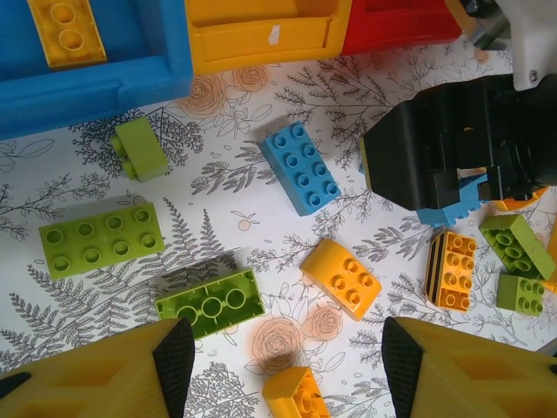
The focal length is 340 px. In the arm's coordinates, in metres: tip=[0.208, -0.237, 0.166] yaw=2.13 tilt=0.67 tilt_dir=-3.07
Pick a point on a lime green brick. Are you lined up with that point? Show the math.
Lime green brick: pixel (209, 302)
Where the gripper would land if lowered vertically: (214, 288)
Offset right in the image ≈ -0.004 m
Offset up in the image ≈ -0.009 m
Image right, in the arm's axes = (cos(yaw), sin(yaw)) = (cos(2.13), sin(2.13)) = (-0.531, 0.848)
Image up, in the arm's axes = (-sin(yaw), cos(yaw)) = (-0.848, -0.531)
Move = offset right · image right + offset up · image up = -0.004 · (-0.531, 0.848) + (-0.009) · (-0.848, -0.531) = (0.010, 0.001) m
New position = tip + move = (0.208, -0.237) + (0.010, 0.001) = (0.218, -0.236) m
Length of the move = √(0.010² + 0.001²) = 0.010 m
Lined up (within 0.02 m)? 0.010 < 0.02, so yes
